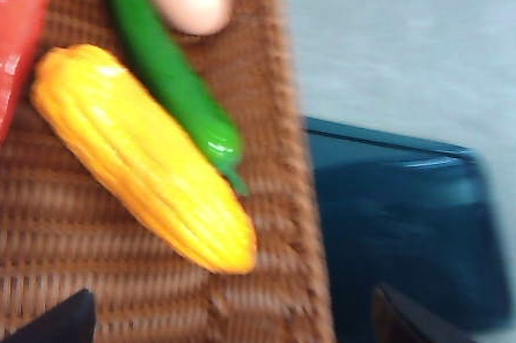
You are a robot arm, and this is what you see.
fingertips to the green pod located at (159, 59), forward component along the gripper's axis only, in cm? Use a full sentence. Projected onto the approach axis, the distance from the fingertips to the green pod located at (159, 59) comes to 19.2 cm.
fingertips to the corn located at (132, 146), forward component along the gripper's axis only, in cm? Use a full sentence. Projected onto the approach axis, the distance from the fingertips to the corn located at (132, 146) comes to 13.0 cm.
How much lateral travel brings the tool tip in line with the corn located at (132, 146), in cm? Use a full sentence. The lateral offset of the corn located at (132, 146) from the gripper fingertips is 4.9 cm left.
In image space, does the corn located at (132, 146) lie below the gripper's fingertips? No.
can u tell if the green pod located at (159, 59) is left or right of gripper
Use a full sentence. For alignment with the green pod located at (159, 59), the direction of travel is left.
